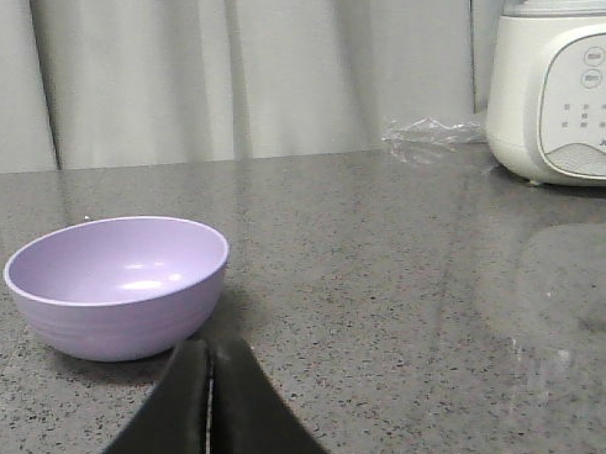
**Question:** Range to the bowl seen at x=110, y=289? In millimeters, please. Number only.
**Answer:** 419

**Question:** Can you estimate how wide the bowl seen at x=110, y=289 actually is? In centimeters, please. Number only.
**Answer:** 11.4

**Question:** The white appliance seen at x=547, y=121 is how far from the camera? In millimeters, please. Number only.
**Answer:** 577

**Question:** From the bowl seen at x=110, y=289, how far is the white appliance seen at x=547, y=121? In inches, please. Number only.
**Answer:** 17.2

